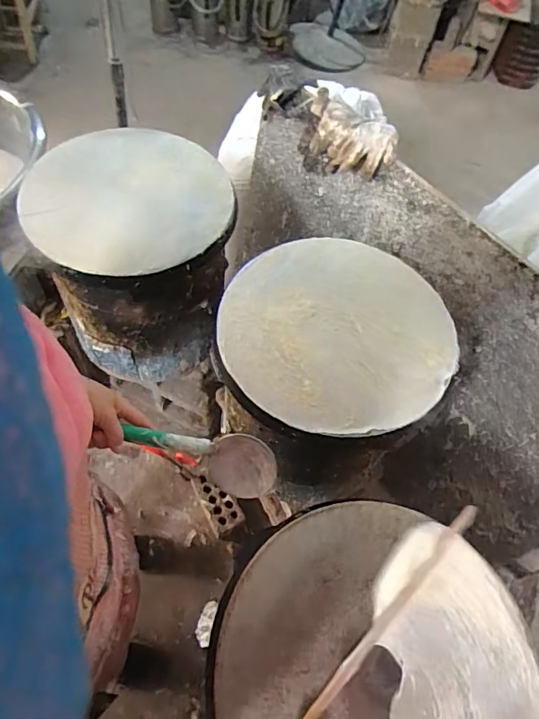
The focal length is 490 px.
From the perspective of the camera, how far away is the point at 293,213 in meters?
1.34

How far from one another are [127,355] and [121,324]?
11.8cm

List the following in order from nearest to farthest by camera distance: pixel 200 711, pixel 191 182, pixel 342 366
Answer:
pixel 342 366 → pixel 191 182 → pixel 200 711

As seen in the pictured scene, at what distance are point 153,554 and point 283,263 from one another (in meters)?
0.97

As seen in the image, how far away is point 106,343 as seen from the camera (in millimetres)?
1053

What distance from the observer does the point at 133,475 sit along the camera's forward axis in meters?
1.54

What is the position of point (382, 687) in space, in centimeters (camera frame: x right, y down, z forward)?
(12.7, 36.9, 55.2)

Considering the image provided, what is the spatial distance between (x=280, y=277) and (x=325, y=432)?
287 millimetres

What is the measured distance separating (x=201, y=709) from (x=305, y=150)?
139.3cm

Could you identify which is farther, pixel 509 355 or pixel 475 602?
pixel 509 355

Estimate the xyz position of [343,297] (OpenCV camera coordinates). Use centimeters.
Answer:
(12.5, -10.4, 82.4)

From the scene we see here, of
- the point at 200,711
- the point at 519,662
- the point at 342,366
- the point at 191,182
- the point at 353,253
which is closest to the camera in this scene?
the point at 519,662

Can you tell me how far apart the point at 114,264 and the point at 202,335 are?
1.079ft

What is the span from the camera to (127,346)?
41.41 inches

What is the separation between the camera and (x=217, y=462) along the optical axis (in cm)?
67.2

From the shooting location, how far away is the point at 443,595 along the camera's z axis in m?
0.60

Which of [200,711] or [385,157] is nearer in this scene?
[385,157]

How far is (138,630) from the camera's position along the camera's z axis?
1.29m

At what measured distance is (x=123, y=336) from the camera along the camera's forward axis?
3.355ft

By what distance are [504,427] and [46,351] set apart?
102.2 cm

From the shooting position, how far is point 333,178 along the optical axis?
1.14 metres

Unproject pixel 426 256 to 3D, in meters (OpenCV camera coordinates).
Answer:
(0.329, -0.215, 1.029)

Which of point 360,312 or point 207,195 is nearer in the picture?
point 360,312
